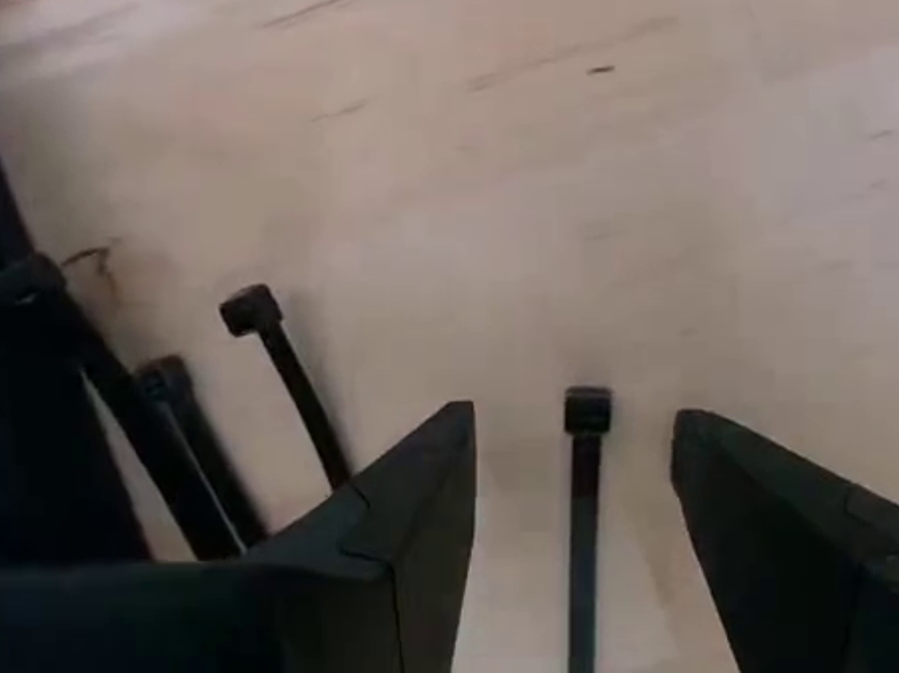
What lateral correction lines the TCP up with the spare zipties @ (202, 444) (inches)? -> About 2.7 in left.
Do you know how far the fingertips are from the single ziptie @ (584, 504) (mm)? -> The fingertips are 12 mm from the single ziptie @ (584, 504).
